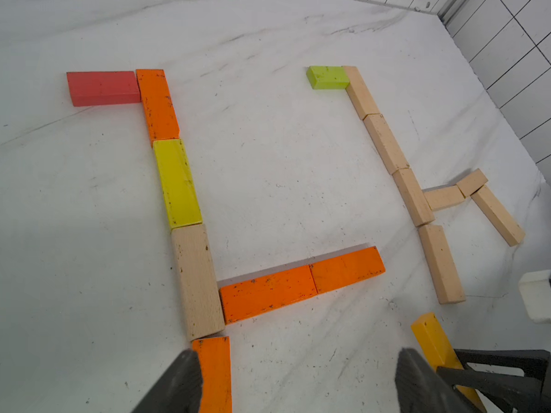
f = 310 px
**quick check: the yellow block located at <176, 180> left or right of the tool tip**
left

**If we only count the gripper's forward direction, how far is the plain wood block located at <198, 284> from the fingertips?**
13.7 cm

**Would the hand remain short of the green block located at <324, 76> following a 90 cm forward move along its axis? Answer yes or no.**
no

**Lateral offset direction of the plain wood block located at <198, 284> relative to the TCP: left or right?**
left

**Give the horizontal offset in the image from the fingertips to the green block located at <324, 76>.**
4.7 cm to the right

**The yellow block located at <176, 180>: still ahead of the fingertips after they advance 10 cm in the direction they face? Answer yes or no.**
yes

